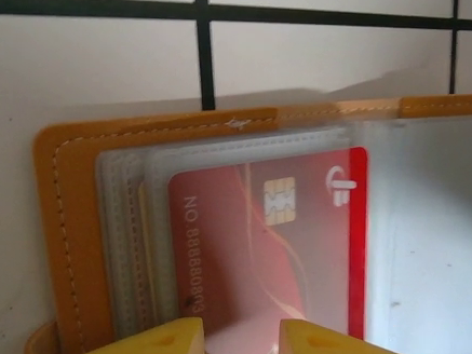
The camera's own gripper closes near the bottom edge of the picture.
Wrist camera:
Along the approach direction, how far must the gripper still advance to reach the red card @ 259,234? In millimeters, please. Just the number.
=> 16
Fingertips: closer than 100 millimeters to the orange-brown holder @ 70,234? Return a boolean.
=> True
